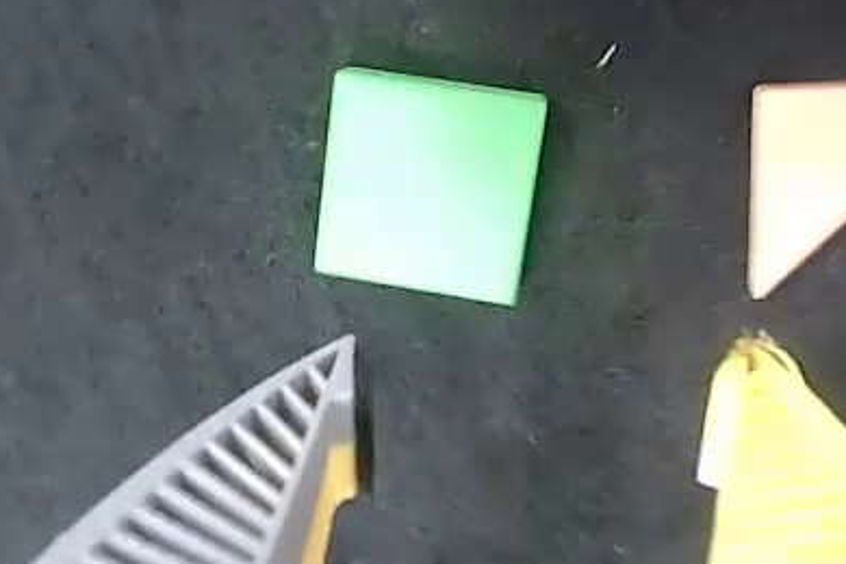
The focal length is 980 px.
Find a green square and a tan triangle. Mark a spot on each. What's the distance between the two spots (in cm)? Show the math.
Green square: pixel (430, 187), depth: about 16.4 cm
Tan triangle: pixel (840, 163), depth: about 15.8 cm
Gap in the image plane: about 6.5 cm
Depth gap = 16.4 - 15.8 = 0.6 cm
Straight-line distance = sqrt(gap in the image plane^2 + depth gap^2) = sqrt(6.5^2 + 0.6^2) = 6.5 cm
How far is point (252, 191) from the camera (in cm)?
17.9
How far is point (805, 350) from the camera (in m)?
0.169
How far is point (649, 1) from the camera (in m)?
0.161
